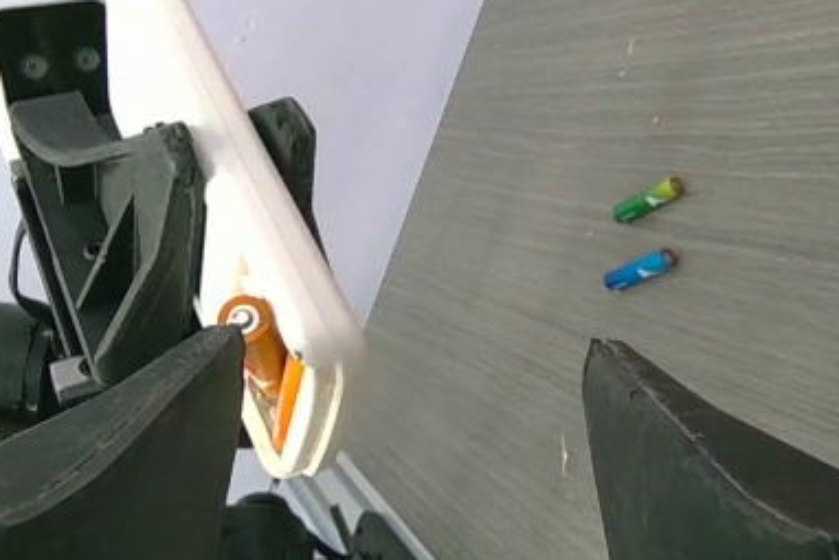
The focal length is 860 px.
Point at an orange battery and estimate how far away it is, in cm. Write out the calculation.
Location: (271, 367)
Opposite edges: (235, 296), (280, 382)
Span in pixels = √((280 - 235)² + (382 - 296)²) = 97 px
Actual span ≈ 2.0 cm
Depth = focal length × actual span / span in pixels = 860 × 2.0 / 97 = 17.7 cm
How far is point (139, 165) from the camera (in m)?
0.203
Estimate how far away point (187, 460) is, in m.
0.117
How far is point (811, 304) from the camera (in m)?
0.342
